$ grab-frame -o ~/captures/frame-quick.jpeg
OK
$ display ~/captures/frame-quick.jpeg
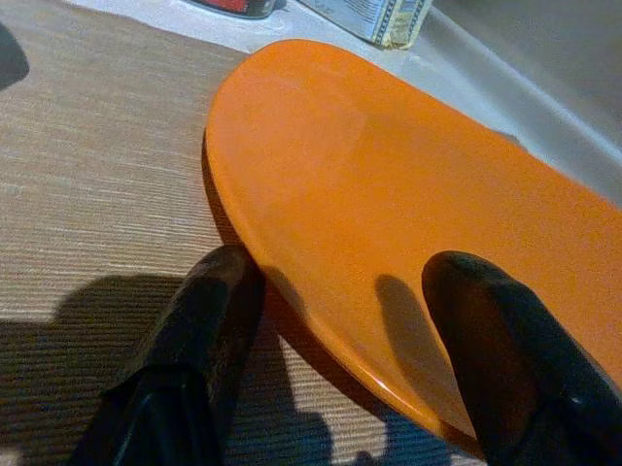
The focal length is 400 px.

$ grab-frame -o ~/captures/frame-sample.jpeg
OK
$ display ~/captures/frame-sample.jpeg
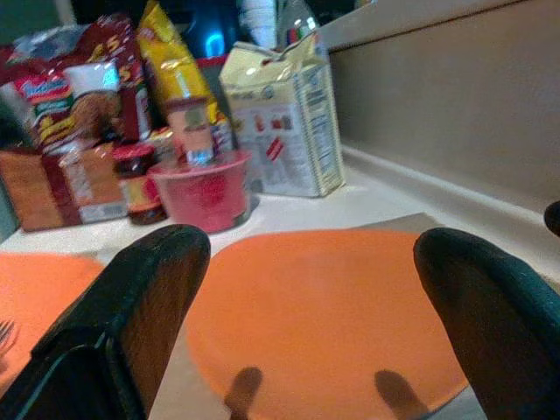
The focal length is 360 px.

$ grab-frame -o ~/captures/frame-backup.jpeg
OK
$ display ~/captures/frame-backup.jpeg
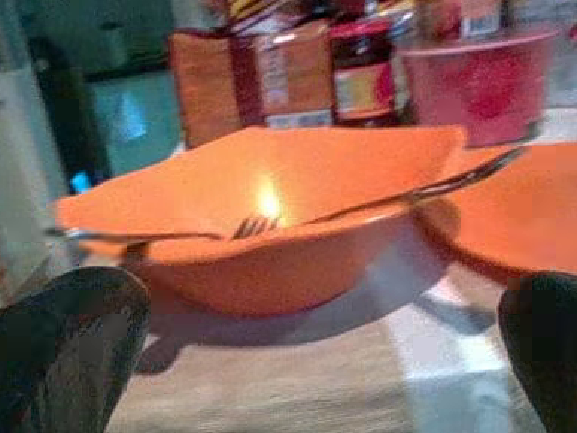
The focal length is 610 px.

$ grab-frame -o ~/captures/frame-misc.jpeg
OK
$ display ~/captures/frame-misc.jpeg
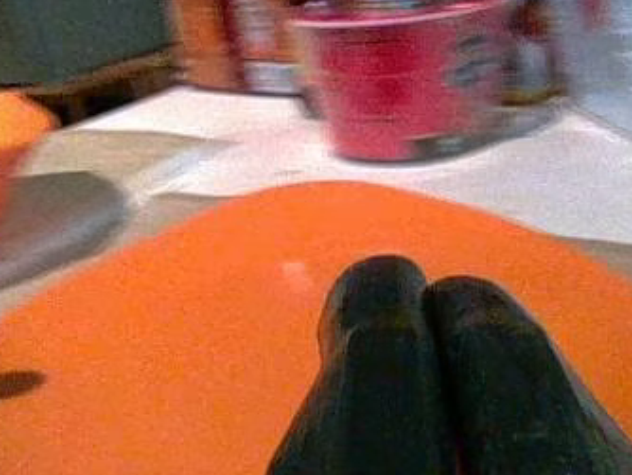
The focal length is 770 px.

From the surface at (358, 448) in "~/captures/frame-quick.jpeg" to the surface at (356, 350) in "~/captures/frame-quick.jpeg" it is 2 centimetres.
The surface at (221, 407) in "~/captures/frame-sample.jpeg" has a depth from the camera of 19 centimetres.
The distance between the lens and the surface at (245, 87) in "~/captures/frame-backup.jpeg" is 61 centimetres.
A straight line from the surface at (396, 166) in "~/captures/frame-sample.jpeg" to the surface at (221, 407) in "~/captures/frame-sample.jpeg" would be 39 centimetres long.
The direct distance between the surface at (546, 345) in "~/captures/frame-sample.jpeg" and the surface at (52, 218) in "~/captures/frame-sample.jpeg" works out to 60 centimetres.
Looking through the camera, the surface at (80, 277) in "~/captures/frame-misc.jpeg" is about 32 centimetres away.
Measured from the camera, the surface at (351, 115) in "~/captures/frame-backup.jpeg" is 58 centimetres away.
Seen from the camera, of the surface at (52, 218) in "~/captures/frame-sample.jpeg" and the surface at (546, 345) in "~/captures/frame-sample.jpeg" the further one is the surface at (52, 218) in "~/captures/frame-sample.jpeg".
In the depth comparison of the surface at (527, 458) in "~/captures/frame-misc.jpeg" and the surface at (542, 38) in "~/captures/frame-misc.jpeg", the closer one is the surface at (527, 458) in "~/captures/frame-misc.jpeg".
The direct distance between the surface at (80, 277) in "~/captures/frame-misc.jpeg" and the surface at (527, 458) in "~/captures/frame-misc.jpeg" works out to 28 centimetres.
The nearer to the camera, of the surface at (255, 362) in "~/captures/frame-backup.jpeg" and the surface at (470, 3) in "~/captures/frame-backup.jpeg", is the surface at (255, 362) in "~/captures/frame-backup.jpeg".
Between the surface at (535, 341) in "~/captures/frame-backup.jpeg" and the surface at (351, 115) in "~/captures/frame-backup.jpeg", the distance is 50 centimetres.
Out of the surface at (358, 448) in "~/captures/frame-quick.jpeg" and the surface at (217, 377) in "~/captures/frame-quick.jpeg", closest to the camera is the surface at (217, 377) in "~/captures/frame-quick.jpeg".
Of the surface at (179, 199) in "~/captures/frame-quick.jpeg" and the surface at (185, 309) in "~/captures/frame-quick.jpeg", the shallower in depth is the surface at (185, 309) in "~/captures/frame-quick.jpeg".
